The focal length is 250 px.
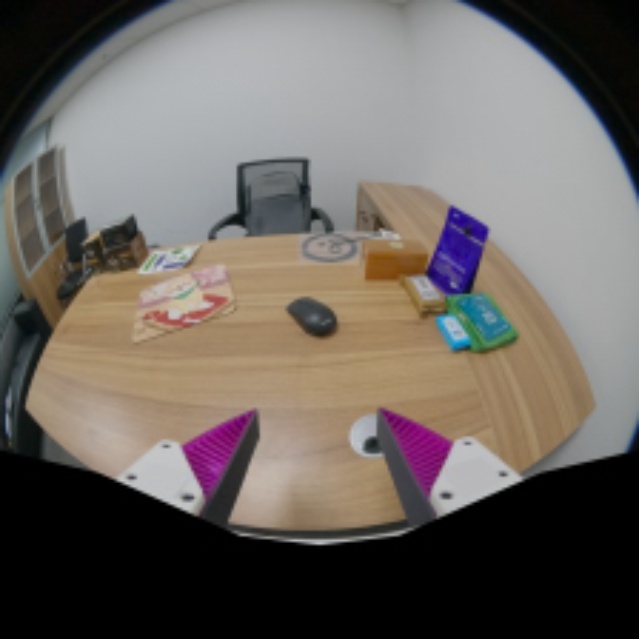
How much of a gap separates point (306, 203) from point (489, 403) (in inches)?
47.56

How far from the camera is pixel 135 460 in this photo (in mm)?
258

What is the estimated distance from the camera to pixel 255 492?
259mm

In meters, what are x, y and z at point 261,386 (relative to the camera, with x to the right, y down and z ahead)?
(-0.093, 0.108, 0.379)

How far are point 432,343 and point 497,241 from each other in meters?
0.742

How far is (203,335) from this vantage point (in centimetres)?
45.2

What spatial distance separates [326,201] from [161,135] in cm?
143.5

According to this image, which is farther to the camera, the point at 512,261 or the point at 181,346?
the point at 512,261

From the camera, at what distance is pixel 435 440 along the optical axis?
10.7 centimetres

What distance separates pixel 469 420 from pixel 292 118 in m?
1.812

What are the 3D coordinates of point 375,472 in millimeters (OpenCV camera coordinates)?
(73, 205, 281)

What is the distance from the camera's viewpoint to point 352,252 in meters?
0.666

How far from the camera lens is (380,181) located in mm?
1606

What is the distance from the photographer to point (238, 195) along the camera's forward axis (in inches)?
49.26

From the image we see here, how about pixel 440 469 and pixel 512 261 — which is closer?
pixel 440 469

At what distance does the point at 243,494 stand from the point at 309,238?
67.5cm

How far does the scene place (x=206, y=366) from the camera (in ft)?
1.315

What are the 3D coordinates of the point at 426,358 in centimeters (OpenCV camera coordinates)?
(19.1, 7.1, 41.7)

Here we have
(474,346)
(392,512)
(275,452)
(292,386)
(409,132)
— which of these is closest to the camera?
(392,512)

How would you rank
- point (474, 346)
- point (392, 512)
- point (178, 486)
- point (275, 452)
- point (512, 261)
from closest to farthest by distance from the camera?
point (178, 486), point (392, 512), point (275, 452), point (474, 346), point (512, 261)

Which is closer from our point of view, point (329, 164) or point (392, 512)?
point (392, 512)

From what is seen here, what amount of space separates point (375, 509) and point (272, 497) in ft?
0.435

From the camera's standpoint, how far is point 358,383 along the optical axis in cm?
38.4
